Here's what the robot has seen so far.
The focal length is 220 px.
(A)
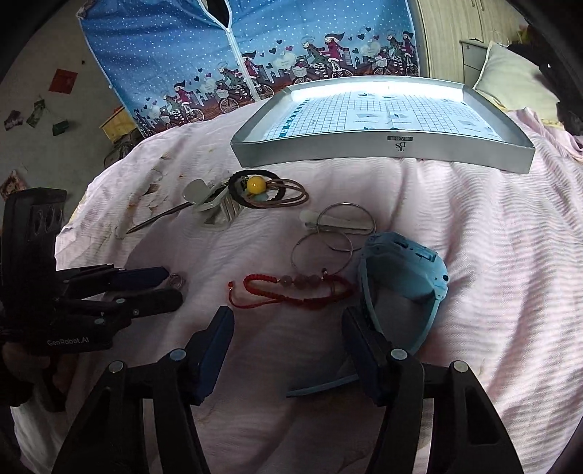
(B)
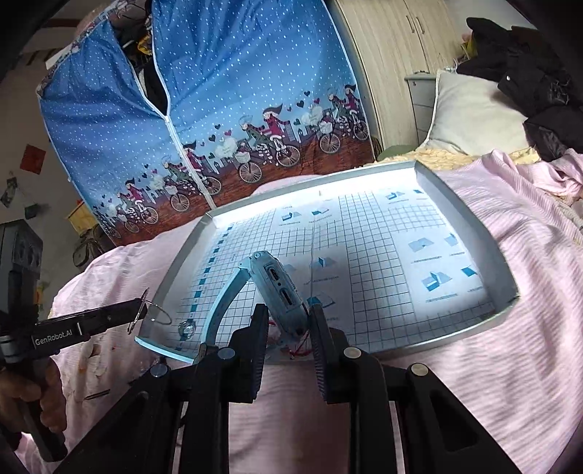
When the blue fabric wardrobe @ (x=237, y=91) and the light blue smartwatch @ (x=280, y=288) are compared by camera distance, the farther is the blue fabric wardrobe.
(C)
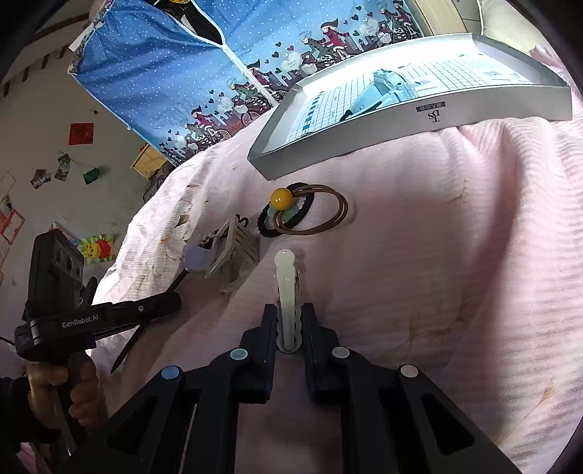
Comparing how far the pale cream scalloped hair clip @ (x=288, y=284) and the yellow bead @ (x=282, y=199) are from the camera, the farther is the yellow bead.
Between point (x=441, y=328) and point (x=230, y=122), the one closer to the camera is point (x=441, y=328).
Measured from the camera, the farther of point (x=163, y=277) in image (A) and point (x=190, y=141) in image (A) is point (x=190, y=141) in image (A).
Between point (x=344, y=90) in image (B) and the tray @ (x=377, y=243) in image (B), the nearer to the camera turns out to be the tray @ (x=377, y=243) in image (B).
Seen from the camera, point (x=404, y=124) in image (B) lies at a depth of 0.838 meters.
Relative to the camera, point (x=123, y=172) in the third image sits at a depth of 1.766 meters.
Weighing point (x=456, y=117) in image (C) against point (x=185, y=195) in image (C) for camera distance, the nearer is point (x=456, y=117) in image (C).
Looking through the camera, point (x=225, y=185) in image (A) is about 0.220 meters away.
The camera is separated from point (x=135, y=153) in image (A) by 0.449 meters.
